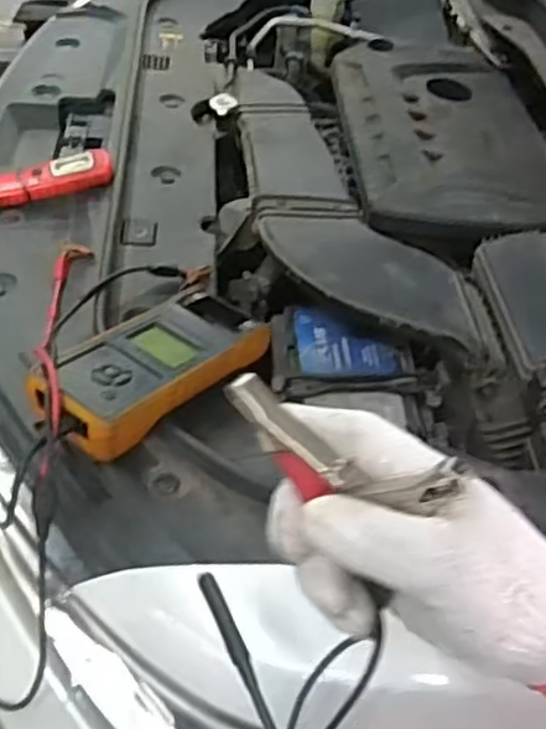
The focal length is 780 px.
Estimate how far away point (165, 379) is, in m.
0.72
